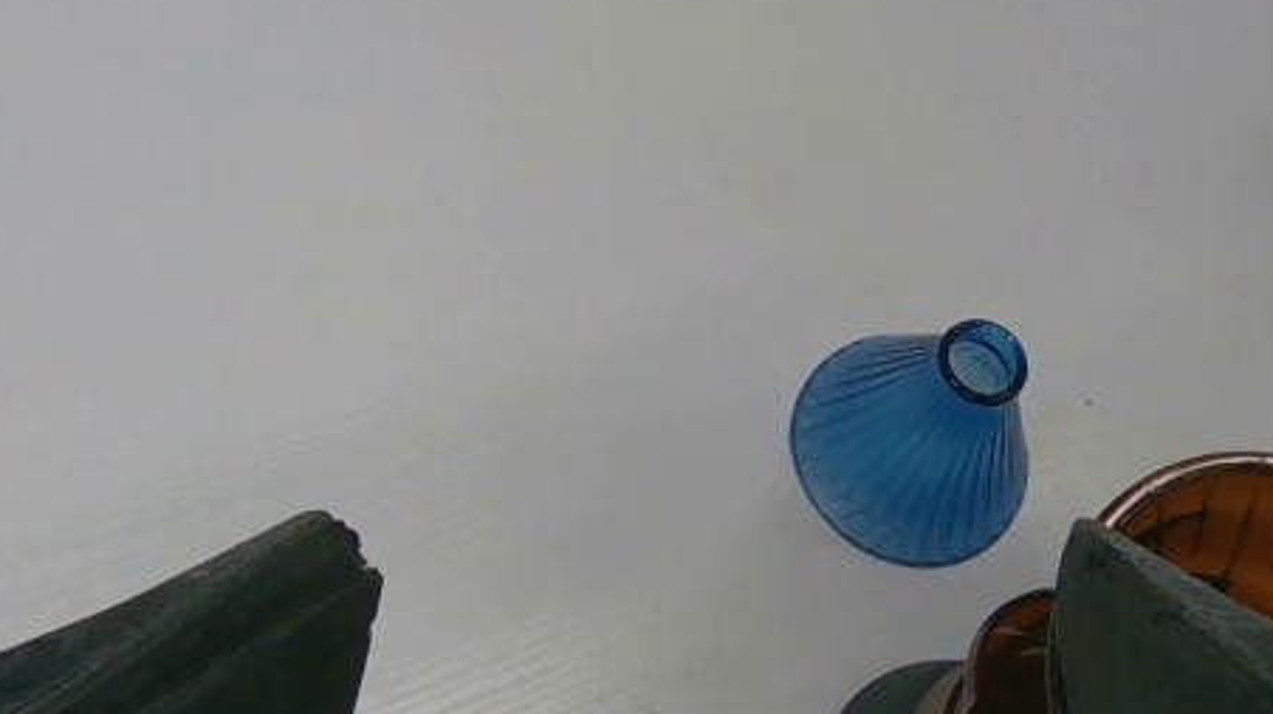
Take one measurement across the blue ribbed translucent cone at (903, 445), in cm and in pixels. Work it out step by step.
Real span ~ 8.5 cm
Endpoints: (791, 449), (1025, 442)
Apparent span = sqrt((1025 - 791)**2 + (449 - 442)**2) = 234 px
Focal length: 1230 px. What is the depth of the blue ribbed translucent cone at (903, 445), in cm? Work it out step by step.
Distance = focal length * real span / apparent span = 1230 * 8.5 / 234 = 44.7 cm
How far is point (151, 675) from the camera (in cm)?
9.6
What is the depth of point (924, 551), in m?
0.451
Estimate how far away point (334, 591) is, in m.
0.137
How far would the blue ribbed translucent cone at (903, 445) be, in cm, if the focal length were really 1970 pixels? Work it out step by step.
Distance = focal length * real span / apparent span = 1970 * 8.5 / 234 = 71.6 cm
